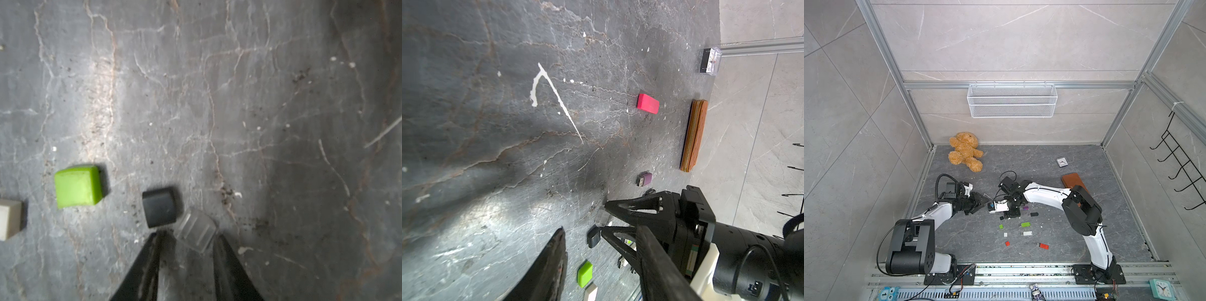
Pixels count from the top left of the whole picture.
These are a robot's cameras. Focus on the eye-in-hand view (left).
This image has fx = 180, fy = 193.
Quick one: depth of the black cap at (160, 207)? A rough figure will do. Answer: The black cap at (160, 207) sits about 0.09 m away.
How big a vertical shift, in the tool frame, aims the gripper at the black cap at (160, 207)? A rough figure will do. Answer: Estimate: 0.02 m up.
